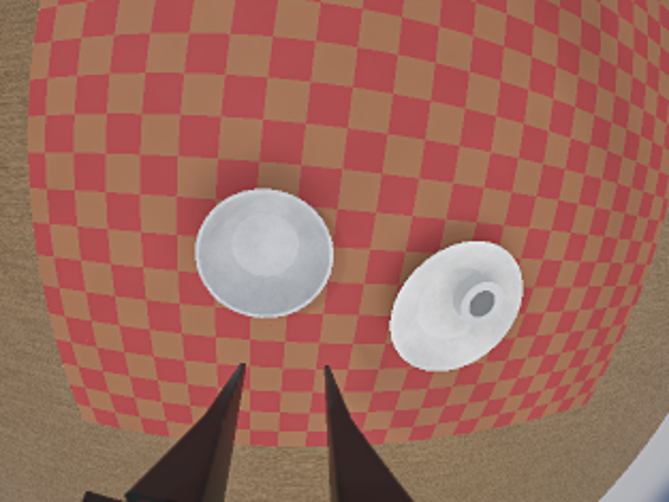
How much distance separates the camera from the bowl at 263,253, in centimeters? 31.8 centimeters
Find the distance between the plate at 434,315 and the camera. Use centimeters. 37.1 centimeters
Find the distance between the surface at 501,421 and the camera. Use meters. 0.477 meters
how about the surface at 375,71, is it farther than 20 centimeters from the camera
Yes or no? yes
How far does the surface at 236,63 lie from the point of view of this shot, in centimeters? 25.9 centimeters
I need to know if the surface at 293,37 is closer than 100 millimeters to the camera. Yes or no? no
